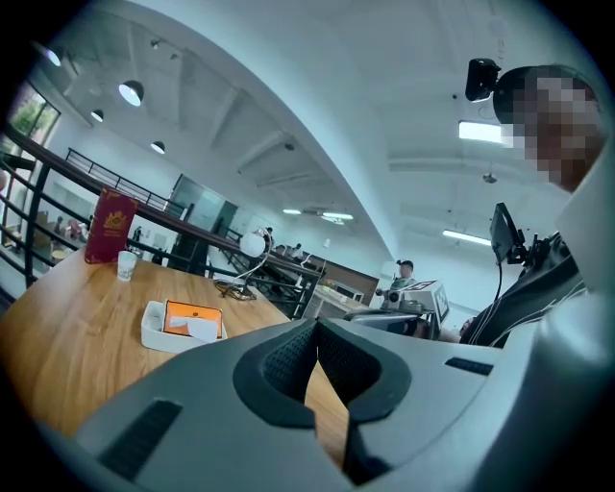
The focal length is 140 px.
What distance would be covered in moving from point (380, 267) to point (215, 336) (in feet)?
16.592

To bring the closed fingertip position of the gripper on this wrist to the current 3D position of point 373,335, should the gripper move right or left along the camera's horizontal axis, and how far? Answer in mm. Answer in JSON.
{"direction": "right", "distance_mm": 29}

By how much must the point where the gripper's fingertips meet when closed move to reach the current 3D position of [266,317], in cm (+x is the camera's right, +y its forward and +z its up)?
(-24.3, 56.8, -31.2)

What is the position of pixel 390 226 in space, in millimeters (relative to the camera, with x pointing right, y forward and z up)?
(1934, 3344, 494)

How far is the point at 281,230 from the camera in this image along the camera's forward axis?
21.884 feet

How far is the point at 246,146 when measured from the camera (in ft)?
12.445

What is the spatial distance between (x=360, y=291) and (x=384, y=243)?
231.0 cm

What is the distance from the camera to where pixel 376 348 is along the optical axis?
2.50 inches

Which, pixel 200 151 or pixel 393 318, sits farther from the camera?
pixel 200 151

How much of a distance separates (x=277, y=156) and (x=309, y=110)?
117.72 inches

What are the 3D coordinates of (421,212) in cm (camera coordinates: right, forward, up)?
(302.4, 345.1, 93.0)

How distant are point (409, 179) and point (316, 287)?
9.882 ft

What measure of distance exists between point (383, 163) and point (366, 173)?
0.790 m

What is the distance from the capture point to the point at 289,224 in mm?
6651

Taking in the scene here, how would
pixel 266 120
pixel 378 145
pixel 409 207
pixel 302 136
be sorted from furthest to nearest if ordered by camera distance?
pixel 409 207
pixel 266 120
pixel 378 145
pixel 302 136

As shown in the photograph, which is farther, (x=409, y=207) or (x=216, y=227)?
(x=216, y=227)

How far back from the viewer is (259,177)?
526.9 centimetres

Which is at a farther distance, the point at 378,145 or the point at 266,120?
the point at 266,120

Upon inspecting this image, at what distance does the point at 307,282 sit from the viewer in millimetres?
1847

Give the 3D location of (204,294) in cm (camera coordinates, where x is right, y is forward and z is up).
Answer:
(-51.3, 57.5, -23.0)

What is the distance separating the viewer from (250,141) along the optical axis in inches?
139.19

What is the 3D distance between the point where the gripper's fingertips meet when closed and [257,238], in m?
0.715

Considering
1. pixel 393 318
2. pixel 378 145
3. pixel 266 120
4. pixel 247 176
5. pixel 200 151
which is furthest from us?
pixel 247 176

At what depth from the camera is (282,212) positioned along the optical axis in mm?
6577

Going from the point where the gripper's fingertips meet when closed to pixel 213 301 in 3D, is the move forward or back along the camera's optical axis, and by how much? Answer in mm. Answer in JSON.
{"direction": "forward", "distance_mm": 462}

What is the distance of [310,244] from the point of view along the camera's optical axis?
6.026 m

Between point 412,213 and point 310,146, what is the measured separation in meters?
3.621
